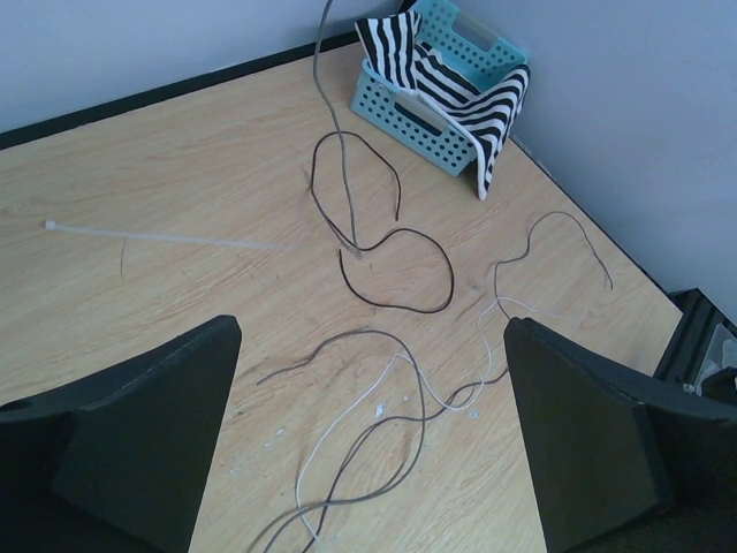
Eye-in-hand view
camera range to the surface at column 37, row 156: 0.465 metres
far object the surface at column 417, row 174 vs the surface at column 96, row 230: The surface at column 417, row 174
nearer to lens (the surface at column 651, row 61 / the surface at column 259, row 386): The surface at column 259, row 386
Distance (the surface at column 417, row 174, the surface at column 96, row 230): 0.418 metres
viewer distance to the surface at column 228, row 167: 0.545 metres
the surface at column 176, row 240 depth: 0.479 metres
